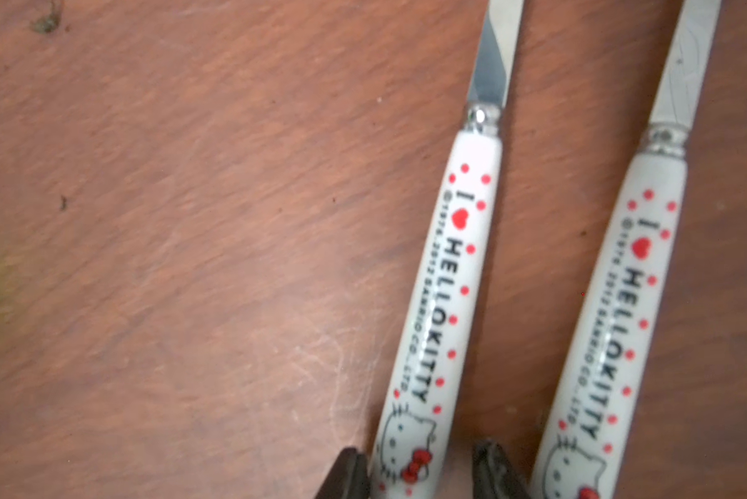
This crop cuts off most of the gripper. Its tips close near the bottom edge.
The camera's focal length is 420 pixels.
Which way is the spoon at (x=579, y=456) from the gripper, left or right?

right

